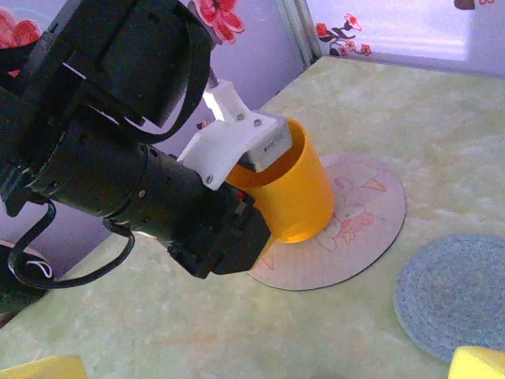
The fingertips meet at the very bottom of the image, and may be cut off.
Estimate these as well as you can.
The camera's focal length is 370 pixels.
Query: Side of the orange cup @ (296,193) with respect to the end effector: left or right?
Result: right
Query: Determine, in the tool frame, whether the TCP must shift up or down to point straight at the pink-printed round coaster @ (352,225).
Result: down
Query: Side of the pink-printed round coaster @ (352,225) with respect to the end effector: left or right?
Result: right
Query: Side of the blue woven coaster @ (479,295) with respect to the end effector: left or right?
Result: right
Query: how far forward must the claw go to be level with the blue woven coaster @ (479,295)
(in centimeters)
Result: approx. 15 cm
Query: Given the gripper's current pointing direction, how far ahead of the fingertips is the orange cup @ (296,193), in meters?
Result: approx. 0.22 m
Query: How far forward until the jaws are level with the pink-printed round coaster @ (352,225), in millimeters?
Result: approx. 250 mm
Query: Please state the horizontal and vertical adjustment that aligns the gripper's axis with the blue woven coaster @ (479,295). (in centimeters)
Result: 16 cm right, 8 cm down
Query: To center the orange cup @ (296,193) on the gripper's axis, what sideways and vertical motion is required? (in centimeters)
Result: 3 cm right, 3 cm down
